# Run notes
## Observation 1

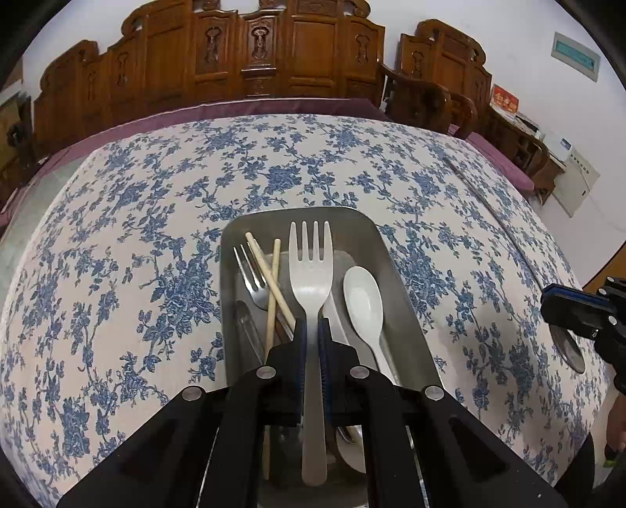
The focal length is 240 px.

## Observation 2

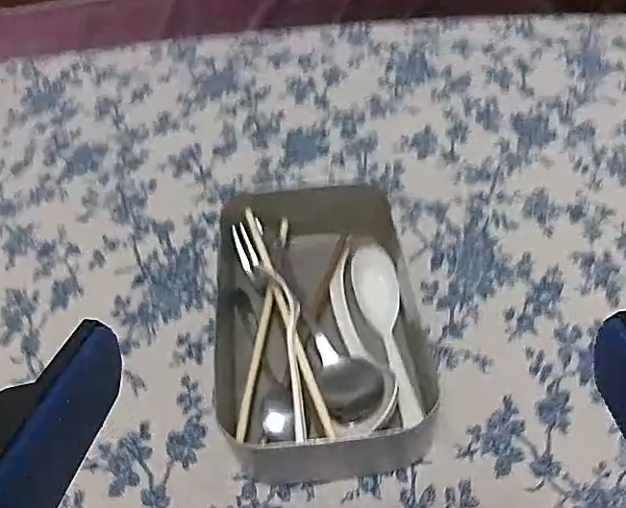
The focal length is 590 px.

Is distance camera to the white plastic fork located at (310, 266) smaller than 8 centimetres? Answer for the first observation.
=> no
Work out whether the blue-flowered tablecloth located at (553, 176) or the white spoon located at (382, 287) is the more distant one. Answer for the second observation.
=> blue-flowered tablecloth
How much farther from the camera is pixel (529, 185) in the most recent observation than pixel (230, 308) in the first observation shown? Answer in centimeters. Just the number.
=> 34.3
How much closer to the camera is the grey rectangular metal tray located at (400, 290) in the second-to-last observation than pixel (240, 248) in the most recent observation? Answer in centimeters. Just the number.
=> 28.2
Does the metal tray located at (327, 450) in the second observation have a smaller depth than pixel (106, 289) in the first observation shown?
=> no
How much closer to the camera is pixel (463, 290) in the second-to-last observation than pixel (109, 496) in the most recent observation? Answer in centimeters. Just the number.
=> 10.2
